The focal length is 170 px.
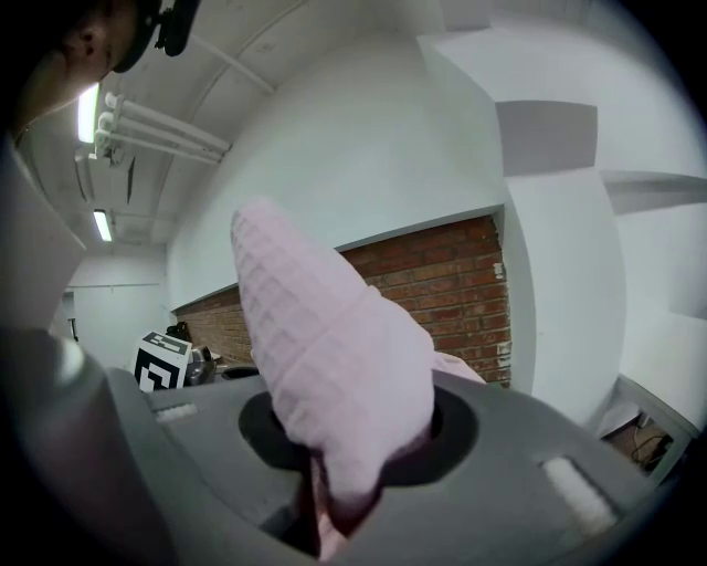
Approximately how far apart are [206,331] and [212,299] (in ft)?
1.973

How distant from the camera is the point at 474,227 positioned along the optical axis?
0.550 metres

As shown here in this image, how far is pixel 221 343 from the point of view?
1.437m

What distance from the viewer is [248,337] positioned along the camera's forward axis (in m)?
1.176

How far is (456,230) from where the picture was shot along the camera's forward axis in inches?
22.82

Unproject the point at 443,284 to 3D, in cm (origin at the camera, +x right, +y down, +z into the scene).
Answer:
(33.5, 2.4, 60.9)

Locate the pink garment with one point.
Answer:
(322, 354)

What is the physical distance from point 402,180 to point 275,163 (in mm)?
780

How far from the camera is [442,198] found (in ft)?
1.569

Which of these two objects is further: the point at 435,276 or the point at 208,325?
the point at 208,325

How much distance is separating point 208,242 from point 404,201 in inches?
67.70

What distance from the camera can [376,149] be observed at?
0.563 metres

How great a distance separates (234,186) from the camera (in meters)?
1.026

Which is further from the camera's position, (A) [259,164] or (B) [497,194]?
(A) [259,164]

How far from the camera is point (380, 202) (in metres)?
0.566

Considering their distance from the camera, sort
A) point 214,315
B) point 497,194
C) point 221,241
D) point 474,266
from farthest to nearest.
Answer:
point 214,315 → point 221,241 → point 474,266 → point 497,194

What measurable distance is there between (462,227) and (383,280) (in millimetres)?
384

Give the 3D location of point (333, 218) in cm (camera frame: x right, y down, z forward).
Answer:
(-9.9, -24.3, 64.8)
